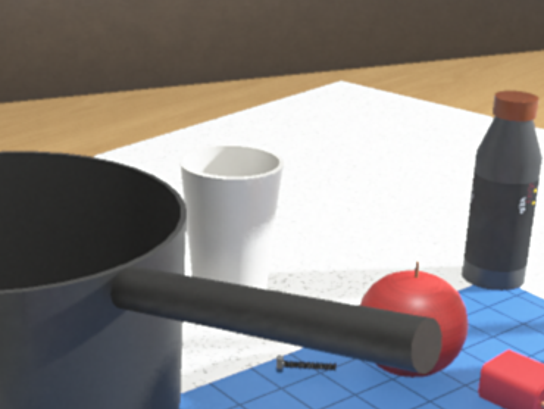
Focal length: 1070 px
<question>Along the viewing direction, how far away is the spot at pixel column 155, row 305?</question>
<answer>19.3 in</answer>
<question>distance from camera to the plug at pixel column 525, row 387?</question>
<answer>23.7 in</answer>
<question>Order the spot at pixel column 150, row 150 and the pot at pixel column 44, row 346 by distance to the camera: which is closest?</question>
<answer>The pot at pixel column 44, row 346</answer>
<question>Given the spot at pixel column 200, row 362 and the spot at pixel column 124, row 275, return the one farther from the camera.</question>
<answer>The spot at pixel column 200, row 362</answer>
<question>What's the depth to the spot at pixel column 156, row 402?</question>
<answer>22.2 in</answer>
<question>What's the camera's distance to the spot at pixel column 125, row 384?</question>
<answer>21.1 in</answer>
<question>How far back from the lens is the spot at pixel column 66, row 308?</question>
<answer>19.5 in</answer>
